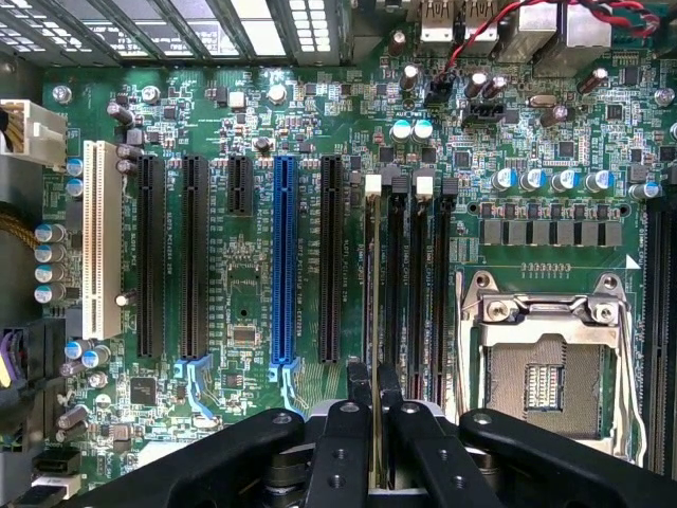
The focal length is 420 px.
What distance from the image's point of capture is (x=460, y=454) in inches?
3.35

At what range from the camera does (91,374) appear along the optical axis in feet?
0.631

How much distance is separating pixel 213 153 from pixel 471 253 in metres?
0.125

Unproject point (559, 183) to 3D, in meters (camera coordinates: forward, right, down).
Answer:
(0.177, 0.095, -0.032)

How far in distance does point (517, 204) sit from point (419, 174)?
0.046 meters

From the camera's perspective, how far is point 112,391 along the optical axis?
0.193 meters

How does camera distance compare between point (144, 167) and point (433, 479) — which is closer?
point (433, 479)

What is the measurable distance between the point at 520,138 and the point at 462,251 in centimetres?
5.6

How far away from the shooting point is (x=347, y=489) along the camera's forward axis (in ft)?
0.236

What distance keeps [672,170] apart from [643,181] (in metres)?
0.011

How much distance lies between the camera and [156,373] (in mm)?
192

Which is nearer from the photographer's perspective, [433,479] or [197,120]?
[433,479]

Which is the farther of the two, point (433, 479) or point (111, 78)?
point (111, 78)

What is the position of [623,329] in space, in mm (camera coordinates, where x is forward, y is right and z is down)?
(180, 125, 31)

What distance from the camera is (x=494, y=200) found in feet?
0.604

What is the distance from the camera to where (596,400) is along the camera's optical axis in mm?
182

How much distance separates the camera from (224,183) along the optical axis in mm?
189

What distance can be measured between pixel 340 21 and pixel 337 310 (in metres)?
0.114

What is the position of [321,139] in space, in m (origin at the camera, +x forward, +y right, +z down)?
(0.187, -0.008, -0.054)

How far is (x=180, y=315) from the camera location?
0.617 feet

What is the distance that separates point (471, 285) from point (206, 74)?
0.501 ft
